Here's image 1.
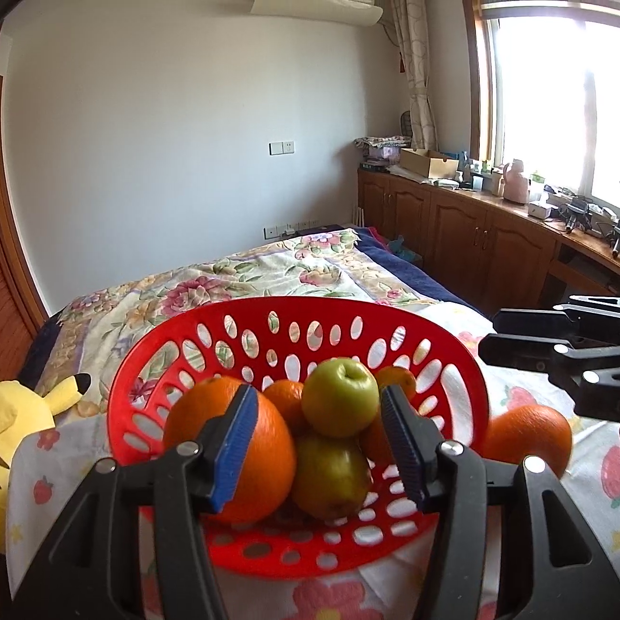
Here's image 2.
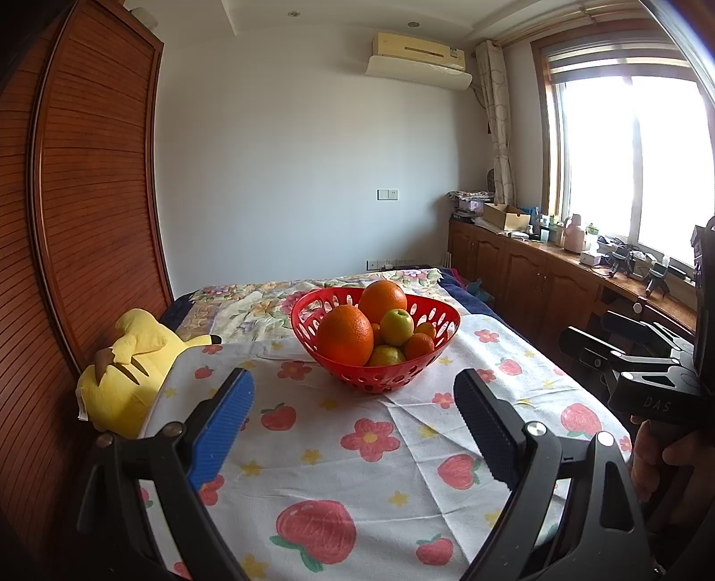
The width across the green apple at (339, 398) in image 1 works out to 5 cm.
